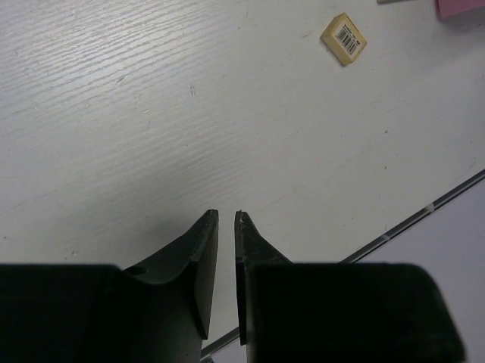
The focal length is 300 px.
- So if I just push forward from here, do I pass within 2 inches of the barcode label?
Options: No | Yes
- No
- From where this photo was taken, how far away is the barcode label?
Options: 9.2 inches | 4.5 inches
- 9.2 inches
